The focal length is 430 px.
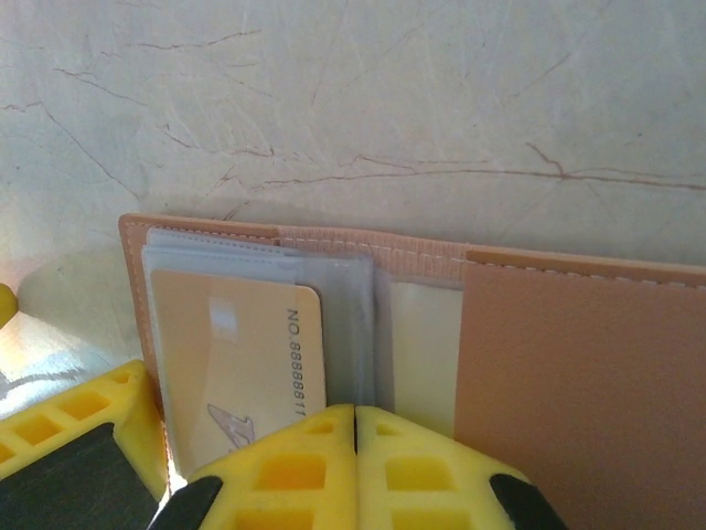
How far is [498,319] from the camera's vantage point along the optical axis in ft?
0.250

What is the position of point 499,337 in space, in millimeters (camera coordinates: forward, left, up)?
(77, -27, -13)

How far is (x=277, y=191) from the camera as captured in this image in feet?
0.328

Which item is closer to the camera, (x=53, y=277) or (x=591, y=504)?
(x=591, y=504)

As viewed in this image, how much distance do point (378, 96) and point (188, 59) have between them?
0.055 metres

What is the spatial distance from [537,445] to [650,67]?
0.063 metres

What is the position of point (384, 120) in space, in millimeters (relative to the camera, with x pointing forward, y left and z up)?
(83, -7, 28)

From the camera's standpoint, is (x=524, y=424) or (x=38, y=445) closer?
(x=524, y=424)

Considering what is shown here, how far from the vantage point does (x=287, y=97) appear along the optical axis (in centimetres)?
9.4

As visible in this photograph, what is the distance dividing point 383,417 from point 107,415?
0.250ft

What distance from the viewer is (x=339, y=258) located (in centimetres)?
9.0

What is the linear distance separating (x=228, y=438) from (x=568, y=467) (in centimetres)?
8.1

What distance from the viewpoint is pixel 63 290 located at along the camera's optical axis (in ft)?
0.545

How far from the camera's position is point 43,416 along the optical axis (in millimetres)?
110

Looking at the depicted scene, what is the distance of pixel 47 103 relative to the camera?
14.5 centimetres

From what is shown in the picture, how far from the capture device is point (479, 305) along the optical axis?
3.05 inches

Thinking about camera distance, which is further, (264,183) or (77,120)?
(77,120)

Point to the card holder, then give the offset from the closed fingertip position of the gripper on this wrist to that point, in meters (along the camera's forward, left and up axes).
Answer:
(552, 366), offset (-0.020, -0.033, 0.018)
